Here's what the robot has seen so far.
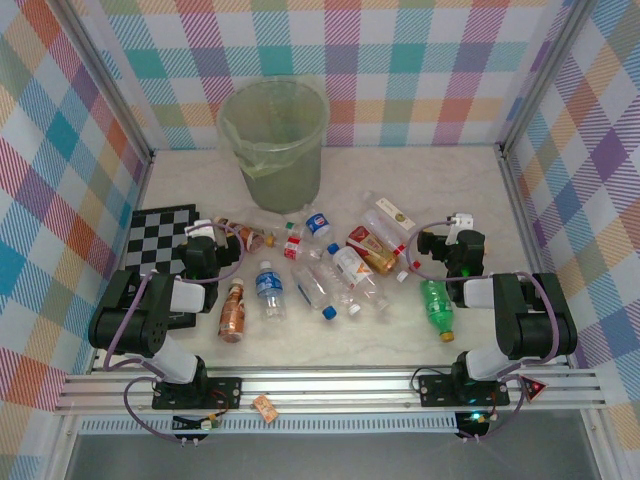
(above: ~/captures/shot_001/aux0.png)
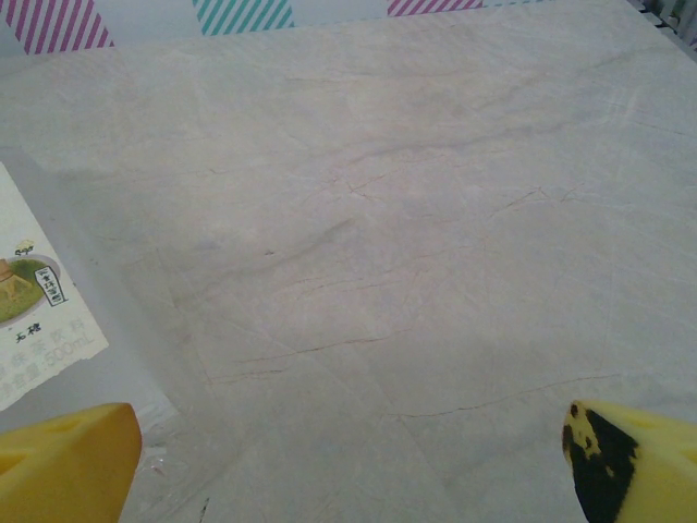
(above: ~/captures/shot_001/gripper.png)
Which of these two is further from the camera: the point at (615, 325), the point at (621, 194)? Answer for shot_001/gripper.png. The point at (621, 194)
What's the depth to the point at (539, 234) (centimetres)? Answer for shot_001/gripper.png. 20 cm
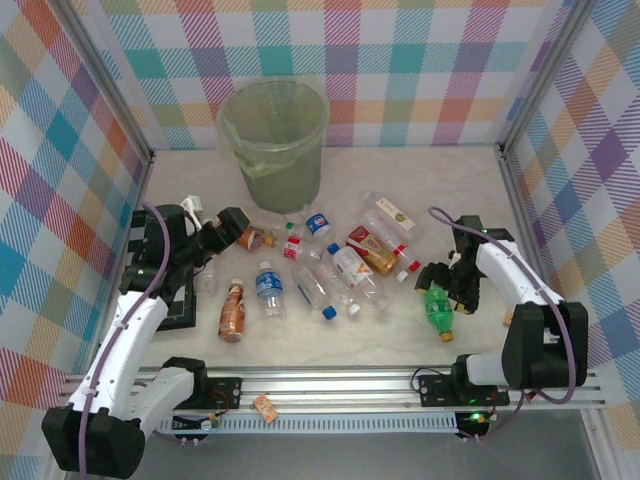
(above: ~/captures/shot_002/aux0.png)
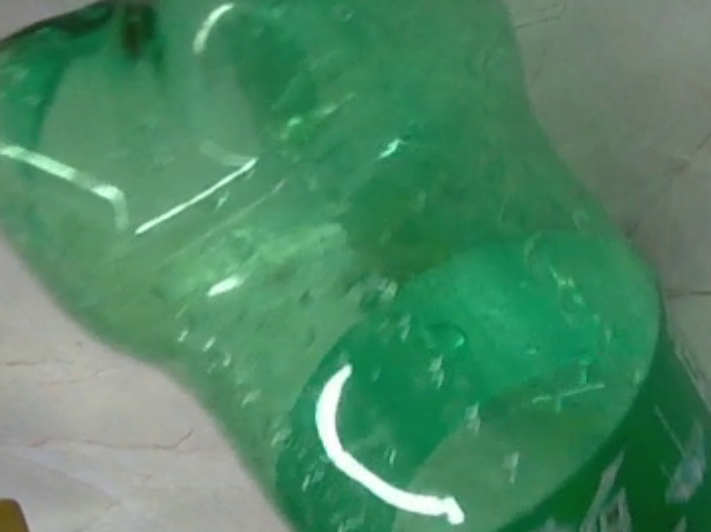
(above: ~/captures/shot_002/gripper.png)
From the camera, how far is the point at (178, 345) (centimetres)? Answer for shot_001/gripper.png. 18 cm
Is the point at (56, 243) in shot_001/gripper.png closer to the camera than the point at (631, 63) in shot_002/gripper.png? No
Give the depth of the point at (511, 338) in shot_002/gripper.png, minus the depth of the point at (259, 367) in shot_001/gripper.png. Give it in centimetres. -9 cm
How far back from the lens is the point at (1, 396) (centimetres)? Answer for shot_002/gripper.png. 18 cm
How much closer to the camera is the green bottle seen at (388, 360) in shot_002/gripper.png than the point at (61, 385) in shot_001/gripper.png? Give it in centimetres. 3 cm
